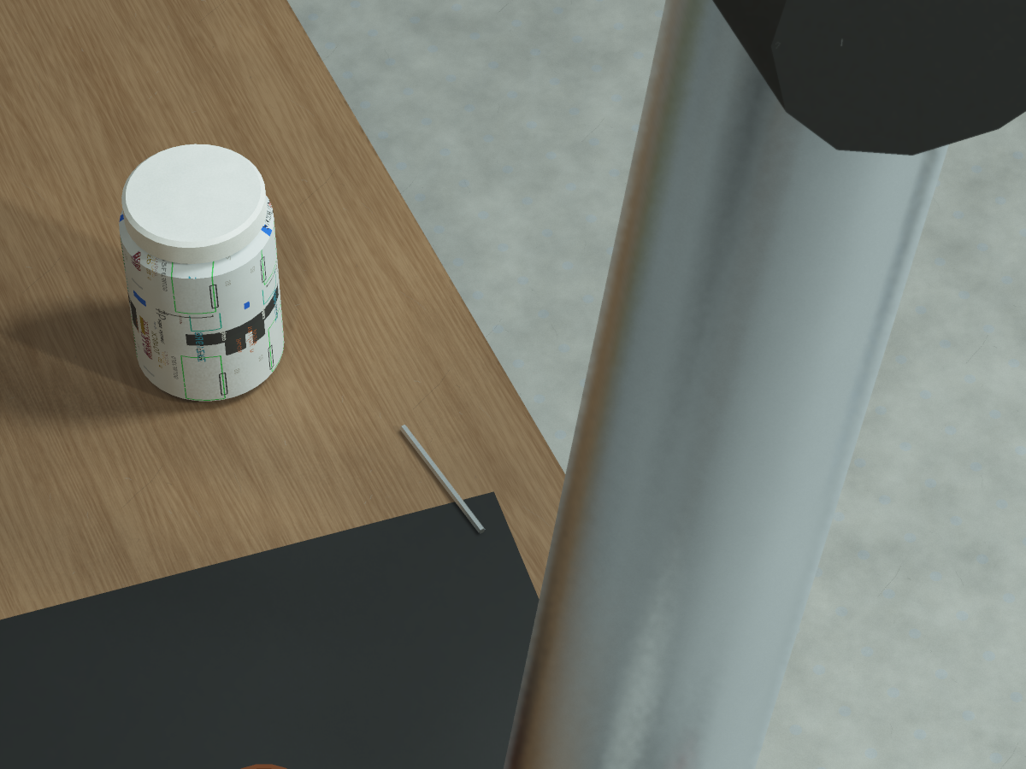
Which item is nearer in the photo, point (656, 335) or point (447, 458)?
point (656, 335)

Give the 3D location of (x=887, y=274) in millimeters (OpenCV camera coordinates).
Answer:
(98, -29, 812)

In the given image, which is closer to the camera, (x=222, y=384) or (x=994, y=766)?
(x=222, y=384)

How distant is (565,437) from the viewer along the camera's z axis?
96.78 inches

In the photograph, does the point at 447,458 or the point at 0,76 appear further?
the point at 0,76

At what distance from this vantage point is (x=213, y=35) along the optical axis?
1.688m

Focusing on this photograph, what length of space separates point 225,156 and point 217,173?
12mm

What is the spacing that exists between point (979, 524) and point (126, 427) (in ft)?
3.452

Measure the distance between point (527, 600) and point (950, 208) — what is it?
125.9cm

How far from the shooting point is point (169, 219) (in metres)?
1.441

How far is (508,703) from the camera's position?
1.404 m

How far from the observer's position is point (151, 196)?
4.759 ft

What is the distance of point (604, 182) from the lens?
2.639m

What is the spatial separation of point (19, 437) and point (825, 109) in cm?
84.8

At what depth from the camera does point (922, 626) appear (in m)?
2.339

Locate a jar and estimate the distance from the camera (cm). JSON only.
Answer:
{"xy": [202, 272], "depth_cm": 144.4}

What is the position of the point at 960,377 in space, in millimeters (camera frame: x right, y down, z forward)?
(360, -6, 2499)

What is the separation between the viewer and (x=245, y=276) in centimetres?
145.7
